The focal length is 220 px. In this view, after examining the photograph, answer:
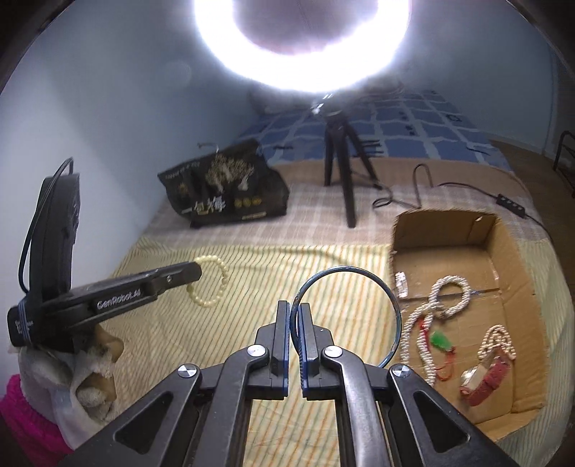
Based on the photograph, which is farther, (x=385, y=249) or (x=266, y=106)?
(x=266, y=106)

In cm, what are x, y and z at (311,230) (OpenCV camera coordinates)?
(3.5, -3.2, 35.4)

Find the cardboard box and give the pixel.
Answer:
(503, 230)

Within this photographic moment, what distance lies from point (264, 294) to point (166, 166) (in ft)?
1.822

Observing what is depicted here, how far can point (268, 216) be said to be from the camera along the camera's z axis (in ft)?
1.330

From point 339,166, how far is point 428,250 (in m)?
0.176

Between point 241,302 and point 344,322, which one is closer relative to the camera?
point 344,322

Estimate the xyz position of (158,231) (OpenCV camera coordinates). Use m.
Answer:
(-0.336, -0.048, 0.498)

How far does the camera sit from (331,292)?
27.2 cm

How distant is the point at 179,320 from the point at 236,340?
115mm

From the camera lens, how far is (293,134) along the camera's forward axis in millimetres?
681

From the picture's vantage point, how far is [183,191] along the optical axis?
39.4 cm

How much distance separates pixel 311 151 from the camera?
559mm

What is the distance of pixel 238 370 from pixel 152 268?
1.422 feet

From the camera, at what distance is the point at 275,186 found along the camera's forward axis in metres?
0.363

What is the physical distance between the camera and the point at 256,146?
310 mm

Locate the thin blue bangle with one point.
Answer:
(393, 301)

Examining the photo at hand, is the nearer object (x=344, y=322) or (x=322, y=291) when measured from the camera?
(x=344, y=322)

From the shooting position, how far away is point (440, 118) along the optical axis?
582mm
